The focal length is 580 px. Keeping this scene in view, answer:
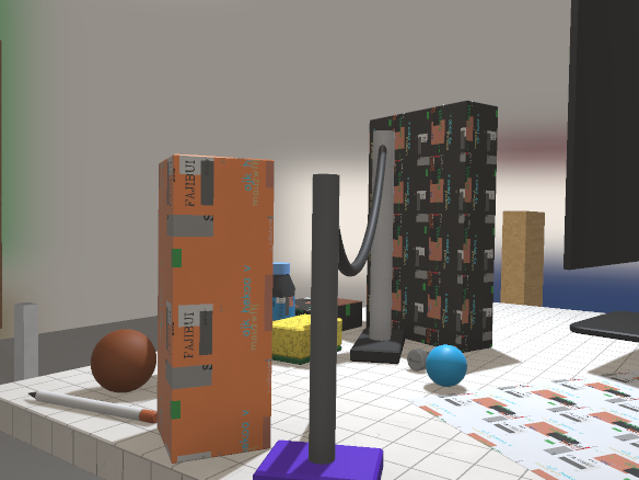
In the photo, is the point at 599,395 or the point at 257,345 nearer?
the point at 257,345

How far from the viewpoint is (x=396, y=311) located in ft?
2.61

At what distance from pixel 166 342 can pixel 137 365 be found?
13.3cm

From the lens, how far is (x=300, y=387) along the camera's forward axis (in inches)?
21.73

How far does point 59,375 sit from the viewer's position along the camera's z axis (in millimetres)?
587

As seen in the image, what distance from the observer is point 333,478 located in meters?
0.33

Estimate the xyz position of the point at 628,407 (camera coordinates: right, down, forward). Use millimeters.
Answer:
(271, 146, 500)

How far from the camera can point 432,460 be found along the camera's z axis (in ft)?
1.27

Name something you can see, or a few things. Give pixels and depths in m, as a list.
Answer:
- box (215, 305): 0.385 m
- pen (96, 406): 0.472 m
- ball (446, 365): 0.540 m

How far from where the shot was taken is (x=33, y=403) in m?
0.50

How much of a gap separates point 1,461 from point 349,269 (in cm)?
252.4

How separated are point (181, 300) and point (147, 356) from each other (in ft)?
0.56

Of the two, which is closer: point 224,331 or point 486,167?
point 224,331

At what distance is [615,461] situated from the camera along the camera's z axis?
38.5 cm

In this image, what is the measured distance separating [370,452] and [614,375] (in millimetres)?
370

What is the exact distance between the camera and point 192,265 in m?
0.38

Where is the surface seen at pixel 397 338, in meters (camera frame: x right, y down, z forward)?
(0.097, 0.121, 0.713)

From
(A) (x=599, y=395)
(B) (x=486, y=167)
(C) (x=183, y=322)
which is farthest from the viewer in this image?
(B) (x=486, y=167)
